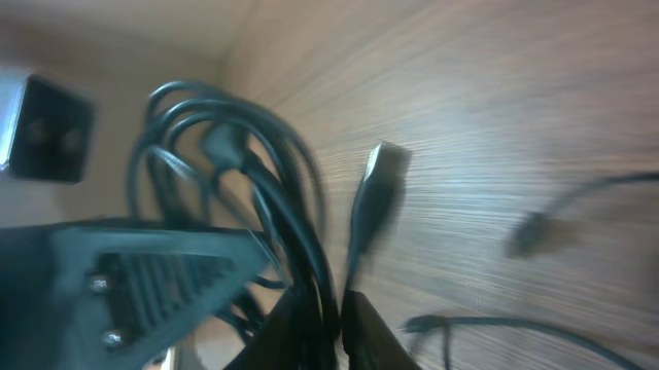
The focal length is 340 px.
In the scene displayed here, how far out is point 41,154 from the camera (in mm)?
135

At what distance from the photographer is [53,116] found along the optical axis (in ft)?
0.452

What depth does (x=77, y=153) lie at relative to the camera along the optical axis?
0.153 m

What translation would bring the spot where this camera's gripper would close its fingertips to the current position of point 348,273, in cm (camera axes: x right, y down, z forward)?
(2.3, 5.5, 24.0)

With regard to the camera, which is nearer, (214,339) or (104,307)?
(104,307)

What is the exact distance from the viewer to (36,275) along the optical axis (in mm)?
109

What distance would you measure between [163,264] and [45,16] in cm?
93.6

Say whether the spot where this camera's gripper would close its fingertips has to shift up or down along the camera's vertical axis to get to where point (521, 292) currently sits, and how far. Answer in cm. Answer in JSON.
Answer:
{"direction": "down", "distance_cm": 2.8}

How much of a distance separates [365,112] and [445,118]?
10.2cm

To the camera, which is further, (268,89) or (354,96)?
(268,89)

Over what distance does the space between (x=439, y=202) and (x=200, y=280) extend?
0.182 metres

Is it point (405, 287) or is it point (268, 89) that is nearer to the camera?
point (405, 287)

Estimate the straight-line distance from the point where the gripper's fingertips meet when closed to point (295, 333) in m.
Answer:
0.021

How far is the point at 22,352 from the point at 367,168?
0.265 m

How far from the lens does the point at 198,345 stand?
847 millimetres

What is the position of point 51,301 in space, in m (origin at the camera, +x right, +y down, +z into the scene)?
(-0.091, 0.039, 0.110)

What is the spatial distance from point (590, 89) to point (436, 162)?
0.339 ft

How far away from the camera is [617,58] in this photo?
16.4 centimetres

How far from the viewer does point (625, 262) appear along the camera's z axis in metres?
0.154

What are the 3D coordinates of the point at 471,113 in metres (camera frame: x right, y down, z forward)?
(0.101, -0.049, 0.232)

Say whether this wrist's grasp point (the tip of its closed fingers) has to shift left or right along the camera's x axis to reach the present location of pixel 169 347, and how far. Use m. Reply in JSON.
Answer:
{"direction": "left", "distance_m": 0.056}

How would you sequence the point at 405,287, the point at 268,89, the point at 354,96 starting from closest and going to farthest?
the point at 405,287 < the point at 354,96 < the point at 268,89

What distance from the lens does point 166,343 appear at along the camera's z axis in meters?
0.118

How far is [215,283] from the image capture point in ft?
0.412

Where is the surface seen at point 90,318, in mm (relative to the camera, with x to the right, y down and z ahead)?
(-81, 46, 113)

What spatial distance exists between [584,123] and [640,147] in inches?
1.06

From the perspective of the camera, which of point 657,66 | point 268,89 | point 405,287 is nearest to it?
point 657,66
